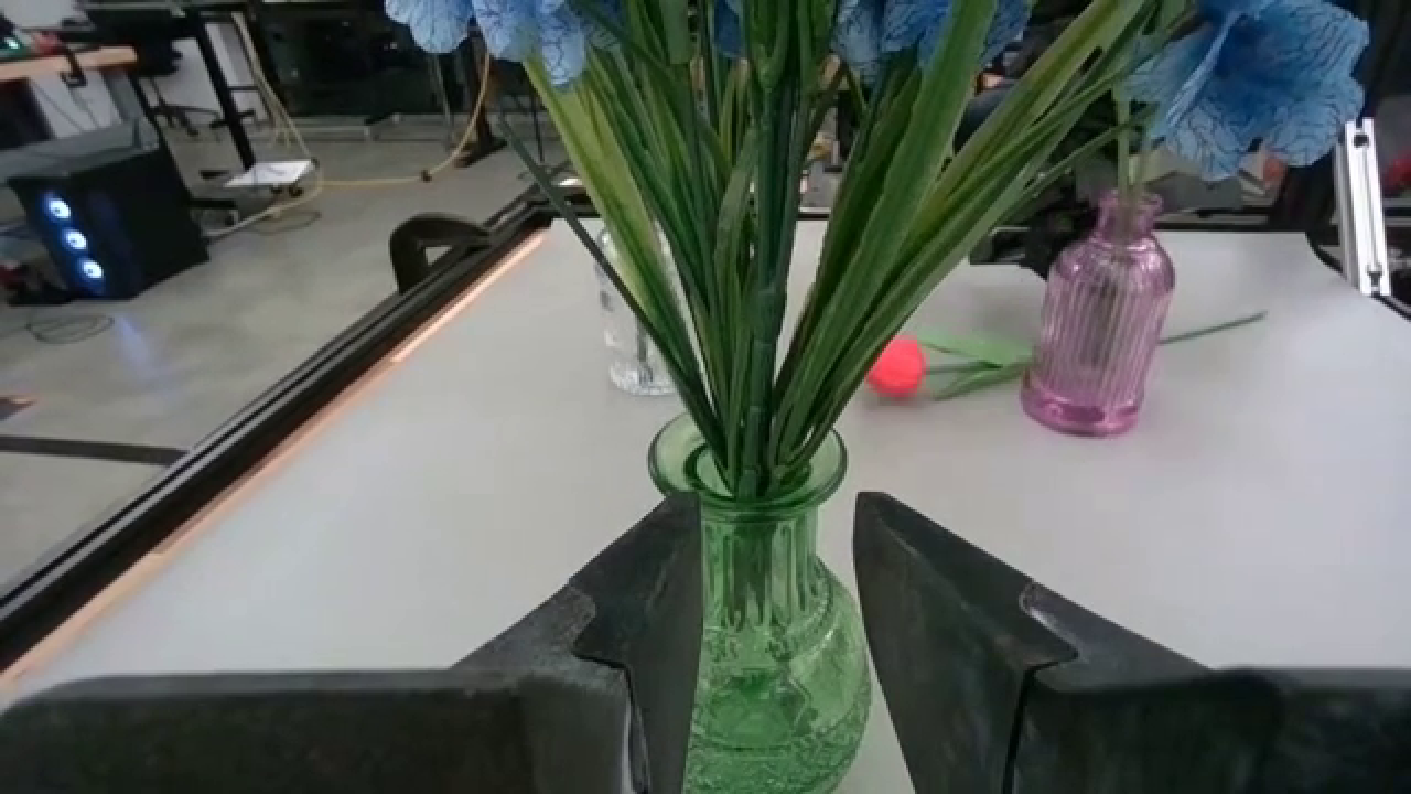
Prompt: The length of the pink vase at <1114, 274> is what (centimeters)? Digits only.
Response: 12.7

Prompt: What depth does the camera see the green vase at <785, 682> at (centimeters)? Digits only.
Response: 19.2

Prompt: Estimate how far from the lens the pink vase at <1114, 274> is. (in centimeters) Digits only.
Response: 37.3

